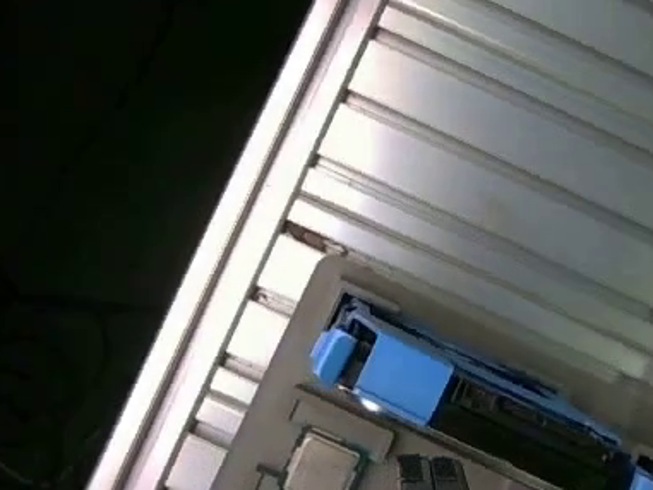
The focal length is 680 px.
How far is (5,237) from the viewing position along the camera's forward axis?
123.9 cm

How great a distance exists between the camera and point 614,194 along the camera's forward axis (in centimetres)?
36.9

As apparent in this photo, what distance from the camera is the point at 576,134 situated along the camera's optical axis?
37.1 centimetres

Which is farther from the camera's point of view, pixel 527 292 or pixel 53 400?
pixel 53 400

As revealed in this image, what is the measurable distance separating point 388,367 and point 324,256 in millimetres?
166

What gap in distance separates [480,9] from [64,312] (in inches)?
41.34

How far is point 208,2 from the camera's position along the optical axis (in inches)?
48.59

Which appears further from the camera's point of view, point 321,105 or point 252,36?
point 252,36

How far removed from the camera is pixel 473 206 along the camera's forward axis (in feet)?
1.225

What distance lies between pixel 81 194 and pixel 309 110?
0.956 metres

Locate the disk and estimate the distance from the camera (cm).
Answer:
[513, 413], 21.6 cm

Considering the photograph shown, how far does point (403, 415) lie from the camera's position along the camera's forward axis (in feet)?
0.703

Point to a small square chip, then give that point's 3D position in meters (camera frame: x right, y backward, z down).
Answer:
[324, 468], at (0.000, -0.354, 0.116)

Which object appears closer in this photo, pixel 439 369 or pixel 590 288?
pixel 439 369

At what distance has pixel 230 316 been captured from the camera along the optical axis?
37.8 cm

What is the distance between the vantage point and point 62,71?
123.8 centimetres

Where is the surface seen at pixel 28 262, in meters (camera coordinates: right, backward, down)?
(-0.526, -1.237, 0.031)

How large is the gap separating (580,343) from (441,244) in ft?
0.313

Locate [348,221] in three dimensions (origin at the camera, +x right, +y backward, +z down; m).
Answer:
(0.013, -0.378, -0.013)

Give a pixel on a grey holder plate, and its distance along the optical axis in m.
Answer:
(269, 400), 0.368 m
